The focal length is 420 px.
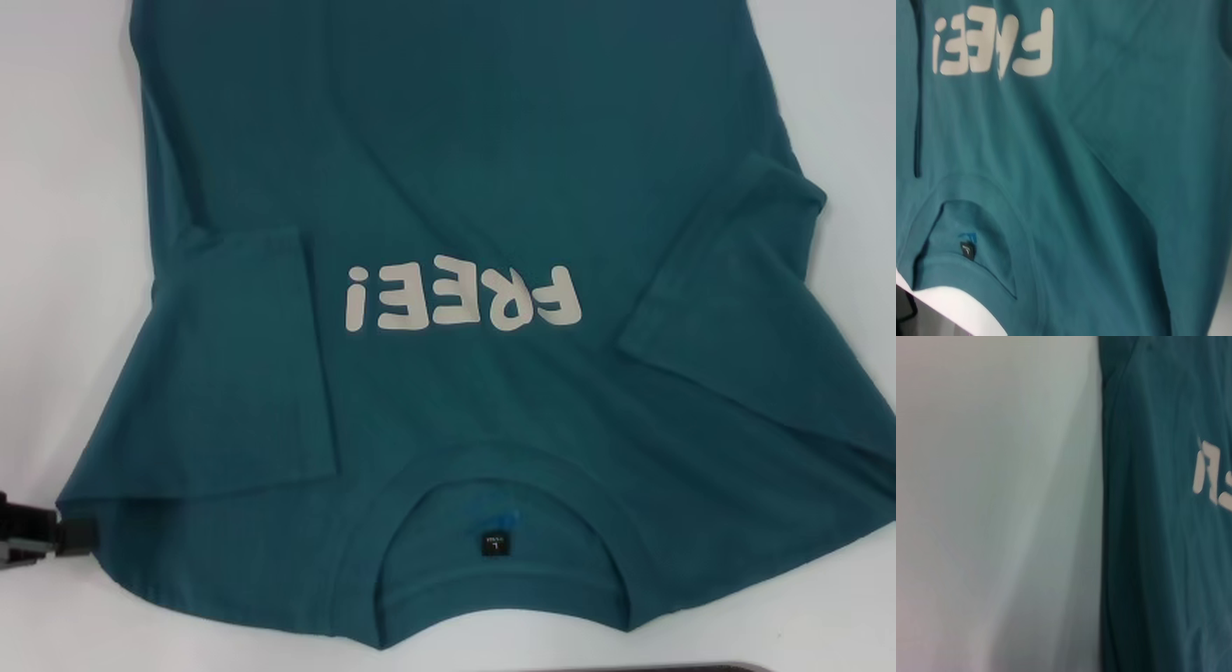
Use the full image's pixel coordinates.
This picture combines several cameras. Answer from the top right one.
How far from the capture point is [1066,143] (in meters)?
0.28

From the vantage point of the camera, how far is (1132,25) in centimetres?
24.8

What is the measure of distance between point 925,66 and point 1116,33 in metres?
0.23

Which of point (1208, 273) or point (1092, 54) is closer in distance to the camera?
point (1208, 273)

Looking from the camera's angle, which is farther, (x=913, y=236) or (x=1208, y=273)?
(x=913, y=236)

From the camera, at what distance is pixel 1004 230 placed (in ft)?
1.05

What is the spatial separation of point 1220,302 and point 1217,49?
0.13 m

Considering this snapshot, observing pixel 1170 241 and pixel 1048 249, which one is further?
pixel 1048 249

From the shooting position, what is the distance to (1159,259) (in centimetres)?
22.6

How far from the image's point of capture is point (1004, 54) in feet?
1.07

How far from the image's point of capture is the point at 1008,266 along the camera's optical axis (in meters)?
0.31

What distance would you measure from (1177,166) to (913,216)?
0.925 ft

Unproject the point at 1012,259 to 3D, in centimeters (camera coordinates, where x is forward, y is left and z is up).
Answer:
(31.2, 3.7, -6.7)

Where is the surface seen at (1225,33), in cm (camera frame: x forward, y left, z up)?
(20.5, -7.9, 6.5)

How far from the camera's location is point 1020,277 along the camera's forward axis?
30.5 centimetres

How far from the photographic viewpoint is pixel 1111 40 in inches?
10.15

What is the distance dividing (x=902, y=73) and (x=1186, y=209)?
1.104 ft

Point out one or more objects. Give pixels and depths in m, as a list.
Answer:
- shirt (1124,140): 0.248 m
